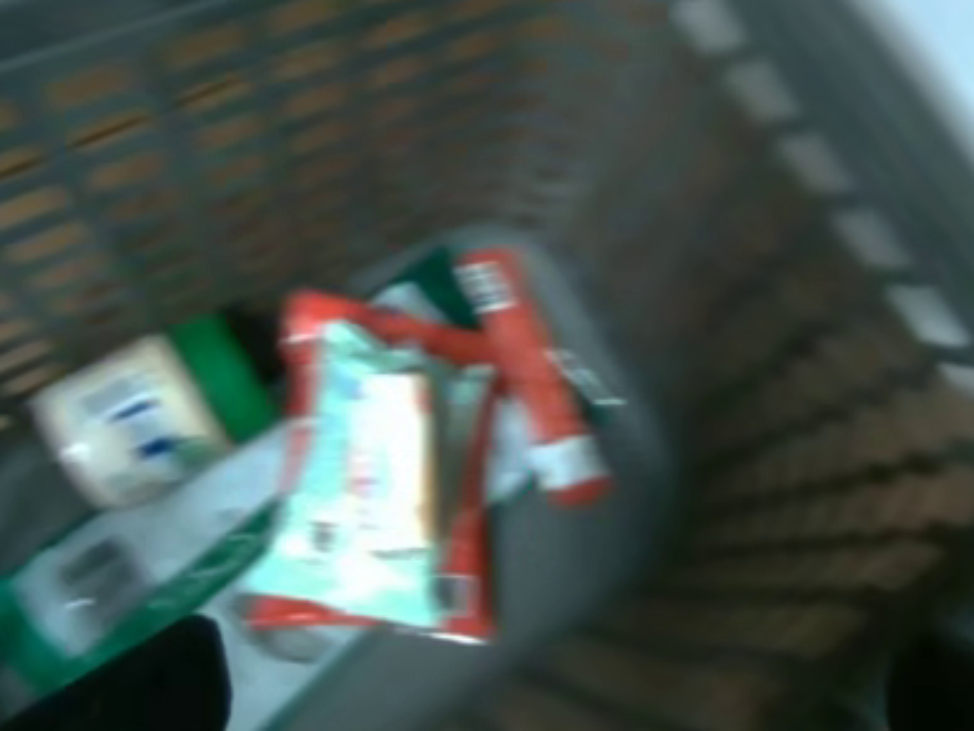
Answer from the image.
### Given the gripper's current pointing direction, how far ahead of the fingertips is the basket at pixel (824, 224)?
Estimated 24.0 centimetres.

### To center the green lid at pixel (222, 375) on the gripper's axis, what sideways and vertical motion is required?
Move the gripper 15.0 centimetres left and 9.0 centimetres down.

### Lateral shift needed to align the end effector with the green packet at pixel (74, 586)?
Close to 22.2 centimetres left.

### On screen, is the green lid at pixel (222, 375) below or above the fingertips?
In the picture, the green lid at pixel (222, 375) is above the fingertips.

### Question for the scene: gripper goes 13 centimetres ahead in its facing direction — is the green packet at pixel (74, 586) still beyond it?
Yes.

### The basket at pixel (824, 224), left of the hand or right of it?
Going by the photo, right.

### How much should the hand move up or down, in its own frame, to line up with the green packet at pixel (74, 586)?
You'd move 18.1 centimetres down.

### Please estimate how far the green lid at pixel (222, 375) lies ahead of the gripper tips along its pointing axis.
Still 25.9 centimetres.

